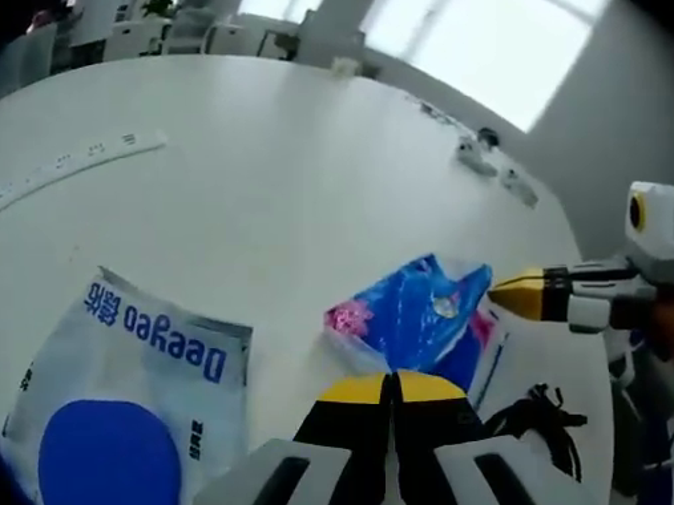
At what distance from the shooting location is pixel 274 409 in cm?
12.1

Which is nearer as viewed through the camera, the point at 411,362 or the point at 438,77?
the point at 411,362

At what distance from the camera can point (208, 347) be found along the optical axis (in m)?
0.112

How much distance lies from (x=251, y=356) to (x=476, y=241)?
0.983 feet

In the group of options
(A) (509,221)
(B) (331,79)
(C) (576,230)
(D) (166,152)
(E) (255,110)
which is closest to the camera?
(D) (166,152)

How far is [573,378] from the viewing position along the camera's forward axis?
0.196 metres

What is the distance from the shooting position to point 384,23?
1801 millimetres

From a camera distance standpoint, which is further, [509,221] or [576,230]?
[576,230]

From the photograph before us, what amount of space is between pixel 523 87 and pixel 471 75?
398 millimetres

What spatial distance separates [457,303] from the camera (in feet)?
0.560

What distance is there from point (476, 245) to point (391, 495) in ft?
0.966

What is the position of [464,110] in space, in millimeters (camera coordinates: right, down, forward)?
(904, -1058, 1735)

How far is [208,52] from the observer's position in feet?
6.820

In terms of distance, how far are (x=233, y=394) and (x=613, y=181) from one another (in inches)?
87.07

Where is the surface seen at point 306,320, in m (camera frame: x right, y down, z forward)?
(-0.019, 0.041, 0.166)

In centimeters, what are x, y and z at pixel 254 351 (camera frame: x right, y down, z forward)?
(-4.6, 5.2, 14.1)

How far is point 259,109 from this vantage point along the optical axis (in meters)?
0.395

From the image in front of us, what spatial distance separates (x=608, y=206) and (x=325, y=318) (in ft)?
7.055

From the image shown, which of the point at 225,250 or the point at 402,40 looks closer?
the point at 225,250

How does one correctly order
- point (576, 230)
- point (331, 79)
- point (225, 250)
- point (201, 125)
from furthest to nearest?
point (576, 230) → point (331, 79) → point (201, 125) → point (225, 250)

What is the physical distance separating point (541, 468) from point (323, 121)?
0.497 meters

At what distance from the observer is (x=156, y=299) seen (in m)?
0.114

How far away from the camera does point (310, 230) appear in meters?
0.227
